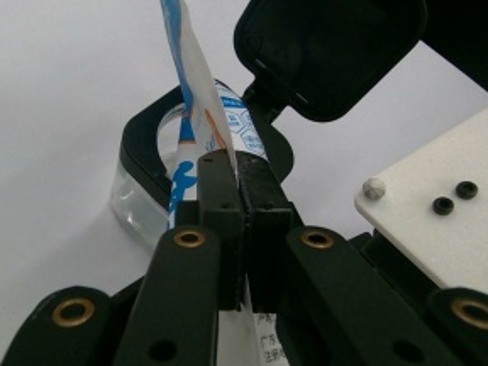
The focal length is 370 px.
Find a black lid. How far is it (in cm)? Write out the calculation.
Location: (329, 27)
Endpoints: (236, 47), (410, 47)
Span in pixels = 410 − 236 = 174 px
Real span ≈ 8.3 cm
Distance from the camera = focal length × real span / span in pixels = 370 × 8.3 / 174 = 17.6 cm
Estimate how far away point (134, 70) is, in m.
0.297
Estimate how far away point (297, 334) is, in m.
0.075
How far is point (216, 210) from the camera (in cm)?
8.3
